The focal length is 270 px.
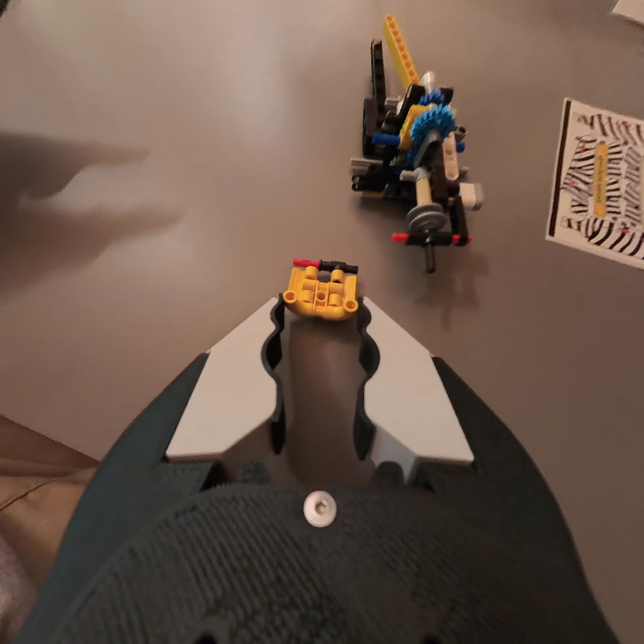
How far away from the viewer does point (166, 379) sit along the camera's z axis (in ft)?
0.50

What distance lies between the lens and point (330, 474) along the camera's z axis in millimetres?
143

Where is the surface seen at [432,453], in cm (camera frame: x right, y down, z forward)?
(2.6, 3.1, 6.3)

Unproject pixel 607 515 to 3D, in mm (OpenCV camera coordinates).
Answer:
(153, 104, 145)

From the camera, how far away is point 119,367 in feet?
0.50

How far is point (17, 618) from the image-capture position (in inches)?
4.80

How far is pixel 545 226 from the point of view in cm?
19.5

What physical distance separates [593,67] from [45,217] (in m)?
0.46

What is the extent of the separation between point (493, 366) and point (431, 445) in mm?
127

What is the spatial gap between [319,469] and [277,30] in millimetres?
347

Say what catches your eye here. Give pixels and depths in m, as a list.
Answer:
- striped sticker sheet (602, 188): 0.207 m

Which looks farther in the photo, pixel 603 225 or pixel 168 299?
pixel 603 225

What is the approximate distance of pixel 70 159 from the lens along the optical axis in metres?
0.19

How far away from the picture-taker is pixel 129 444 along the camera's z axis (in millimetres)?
64

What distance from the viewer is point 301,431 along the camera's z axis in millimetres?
149

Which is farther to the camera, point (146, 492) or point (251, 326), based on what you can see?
point (251, 326)

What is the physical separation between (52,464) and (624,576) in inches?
11.89

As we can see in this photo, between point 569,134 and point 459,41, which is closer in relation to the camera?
point 569,134
